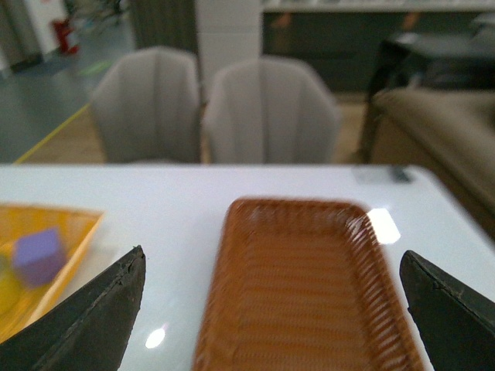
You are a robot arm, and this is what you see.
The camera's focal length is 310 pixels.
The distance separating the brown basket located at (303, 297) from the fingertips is 0.375 m.
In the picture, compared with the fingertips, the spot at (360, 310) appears lower.
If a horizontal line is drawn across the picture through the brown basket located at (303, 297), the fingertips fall above it.
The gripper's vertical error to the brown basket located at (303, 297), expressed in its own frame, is 0.287 m down.
